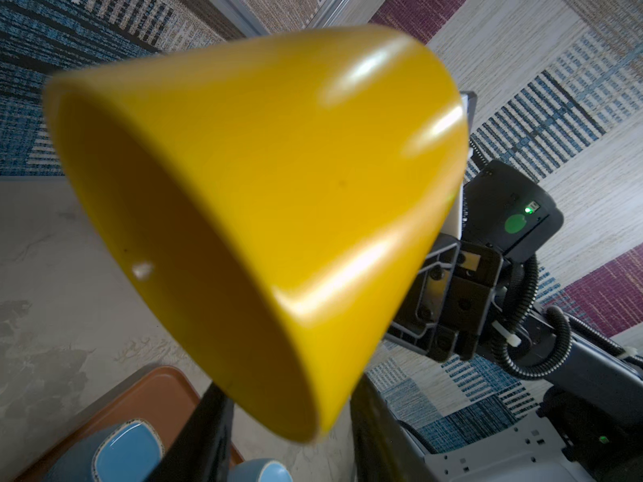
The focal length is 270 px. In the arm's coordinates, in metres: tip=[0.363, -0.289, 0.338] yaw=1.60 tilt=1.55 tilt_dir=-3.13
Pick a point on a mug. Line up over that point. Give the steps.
Mug: at (264, 200)
Spot straight below the gripper: below the image
Error right in the image ≈ -0.052 m
Error up in the image ≈ -0.021 m, ignoring height (the point only appears above the landing spot because of the viewpoint)
Image right, in the arm's axes = (cos(yaw), sin(yaw)) = (cos(1.60), sin(1.60)) = (-0.029, 1.000)
Image up, in the arm's axes = (-sin(yaw), cos(yaw)) = (-1.000, -0.029)
Move = error right * image right + error up * image up = -0.052 * (-0.029, 1.000) + (-0.021) * (-1.000, -0.029) = (0.023, -0.051) m
Goal = tip + move = (0.363, -0.289) + (0.023, -0.051) = (0.386, -0.340) m
Distance to move = sqrt(0.023^2 + (-0.051)^2) = 0.056 m
Lined up to begin with (within 0.02 m)? 0.056 >= 0.02, so no
